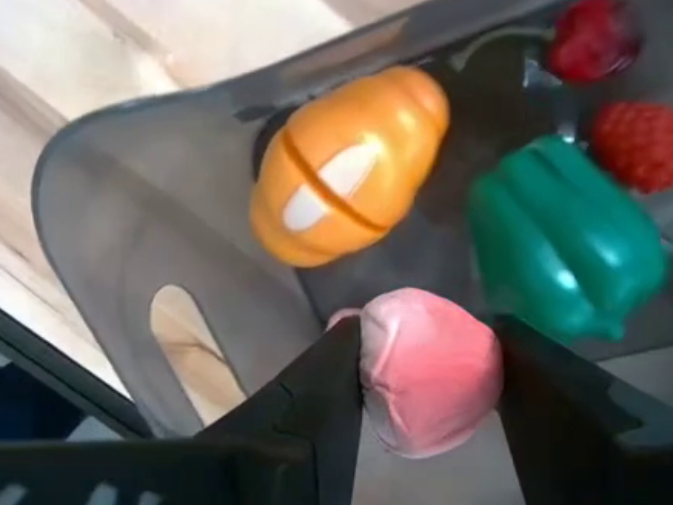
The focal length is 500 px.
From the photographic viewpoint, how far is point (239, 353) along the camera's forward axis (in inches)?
7.84

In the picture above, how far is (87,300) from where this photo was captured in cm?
10.8

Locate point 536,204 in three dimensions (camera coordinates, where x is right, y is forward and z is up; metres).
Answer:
(0.050, 0.120, 0.012)

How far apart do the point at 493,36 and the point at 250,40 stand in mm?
75

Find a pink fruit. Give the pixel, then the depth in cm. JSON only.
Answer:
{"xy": [427, 370], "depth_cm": 9.1}

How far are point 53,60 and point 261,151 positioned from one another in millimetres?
79

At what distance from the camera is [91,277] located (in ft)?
0.363

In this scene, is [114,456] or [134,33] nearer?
[114,456]

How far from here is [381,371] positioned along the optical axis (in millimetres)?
91

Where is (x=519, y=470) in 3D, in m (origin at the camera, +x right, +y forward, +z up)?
(0.033, 0.085, -0.039)

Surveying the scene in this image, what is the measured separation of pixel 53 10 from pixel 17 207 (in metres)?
0.076

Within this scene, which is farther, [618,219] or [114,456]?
[618,219]

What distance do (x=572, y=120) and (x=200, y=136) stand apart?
11.9cm

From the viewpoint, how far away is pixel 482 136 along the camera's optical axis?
0.152m

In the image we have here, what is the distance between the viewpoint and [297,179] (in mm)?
134

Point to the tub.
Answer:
(116, 174)

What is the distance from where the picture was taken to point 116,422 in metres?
0.239

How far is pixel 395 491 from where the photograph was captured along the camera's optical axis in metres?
0.221
